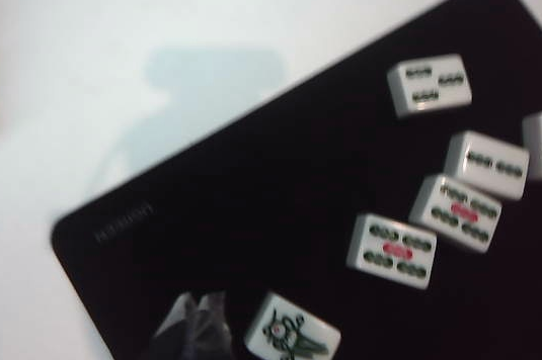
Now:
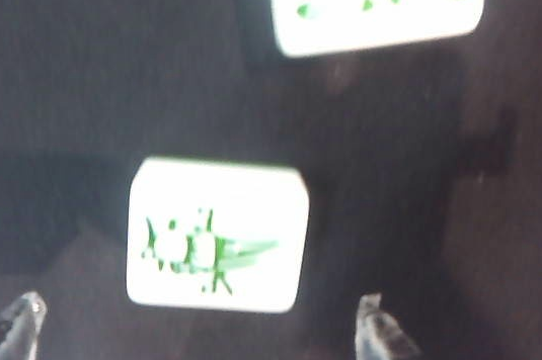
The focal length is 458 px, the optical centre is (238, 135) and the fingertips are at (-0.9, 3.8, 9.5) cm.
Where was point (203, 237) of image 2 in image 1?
[293, 332]
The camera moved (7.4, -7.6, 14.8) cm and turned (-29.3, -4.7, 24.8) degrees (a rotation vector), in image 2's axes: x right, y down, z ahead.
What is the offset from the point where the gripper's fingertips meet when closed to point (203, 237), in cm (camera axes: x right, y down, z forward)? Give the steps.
Same point in image 1: (293, 332)
Lens distortion: small
With the camera's turn undone = (293, 332) rotated by (29.3, 4.7, -24.8) degrees = (352, 48)
Shift in y = 48 - 237 = -189 px
Pixels from centre = 48 - 135 = -87 px
Depth = (focal length · move down - pixels from centre · move ahead) / shift = (458 · (-7.6) - (-87) · 14.8) / (-189) = (-3480.8 - (-1287.6)) / (-189) = -2193.2 / (-189) = 11.6 cm
Right of the camera = (x - centre x) · depth / focal length = (203 - 238) · 11.6 / 458 = -0.9 cm
Down from the camera = (y - centre y) · depth / focal length = (237 - 135) · 11.6 / 458 = 2.6 cm
Offset = (right, down, depth) - fingertips = (-0.9, 2.6, 11.6) - (-0.9, 3.8, 9.5) = (0.0, -1.2, 2.1) cm
Would the fingertips close on that exact spot? no
